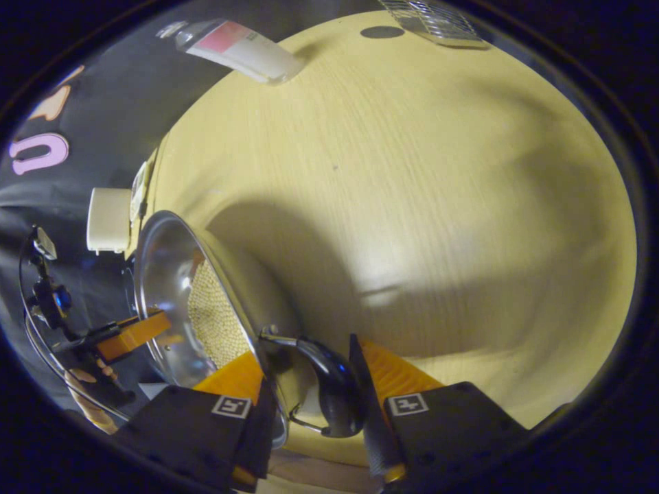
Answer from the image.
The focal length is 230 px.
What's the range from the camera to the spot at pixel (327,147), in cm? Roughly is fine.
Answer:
About 16 cm.
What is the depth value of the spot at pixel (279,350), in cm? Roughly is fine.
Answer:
About 11 cm.
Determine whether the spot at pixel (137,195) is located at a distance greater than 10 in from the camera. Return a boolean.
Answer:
True
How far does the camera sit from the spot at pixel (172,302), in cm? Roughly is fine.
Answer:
About 25 cm.
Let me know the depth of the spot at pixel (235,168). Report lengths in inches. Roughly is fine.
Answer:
About 9 in.
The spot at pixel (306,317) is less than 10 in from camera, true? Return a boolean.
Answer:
True
